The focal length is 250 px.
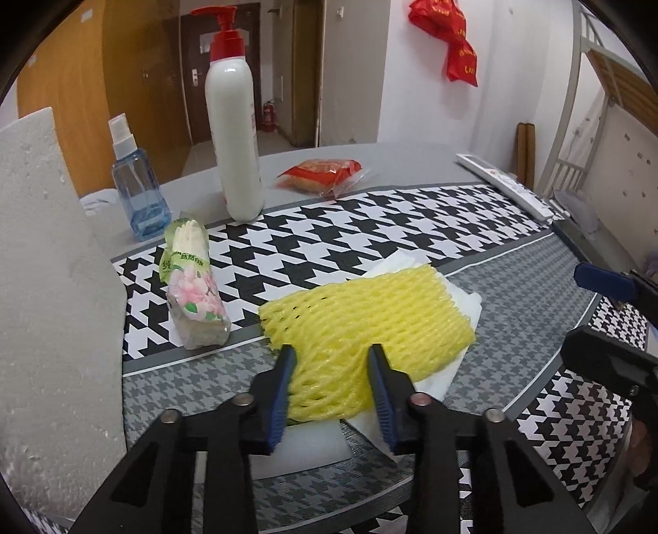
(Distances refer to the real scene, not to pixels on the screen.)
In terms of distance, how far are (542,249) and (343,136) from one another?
5.041 feet

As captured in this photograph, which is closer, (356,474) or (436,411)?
(436,411)

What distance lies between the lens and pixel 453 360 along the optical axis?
12.4 cm

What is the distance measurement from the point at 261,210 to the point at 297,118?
2.574 metres

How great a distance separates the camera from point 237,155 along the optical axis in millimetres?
167

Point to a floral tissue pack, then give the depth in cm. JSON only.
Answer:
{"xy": [193, 287], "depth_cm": 11.9}

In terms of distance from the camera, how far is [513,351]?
0.135 m

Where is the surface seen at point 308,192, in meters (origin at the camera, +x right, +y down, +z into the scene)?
(-0.023, -0.096, 0.250)

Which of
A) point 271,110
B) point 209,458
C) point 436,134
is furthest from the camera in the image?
point 271,110

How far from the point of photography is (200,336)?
0.390ft

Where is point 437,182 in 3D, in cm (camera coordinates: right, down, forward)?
(13.9, -13.3, 29.0)

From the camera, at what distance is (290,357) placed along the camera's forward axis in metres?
0.106

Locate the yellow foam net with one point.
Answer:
(370, 311)

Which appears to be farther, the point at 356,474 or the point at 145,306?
the point at 145,306

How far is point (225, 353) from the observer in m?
0.132

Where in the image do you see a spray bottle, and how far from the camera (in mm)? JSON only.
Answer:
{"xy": [137, 185], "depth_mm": 166}

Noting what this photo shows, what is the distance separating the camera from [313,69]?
1.778 meters

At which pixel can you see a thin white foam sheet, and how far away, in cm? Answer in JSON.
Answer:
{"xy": [304, 447], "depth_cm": 9.4}

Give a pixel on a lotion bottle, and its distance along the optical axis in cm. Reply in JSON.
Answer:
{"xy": [234, 136], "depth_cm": 15.4}

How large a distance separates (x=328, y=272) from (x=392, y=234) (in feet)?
0.236

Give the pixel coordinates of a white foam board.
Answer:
(45,287)

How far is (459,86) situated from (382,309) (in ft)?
5.233

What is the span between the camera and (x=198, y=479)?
81 millimetres
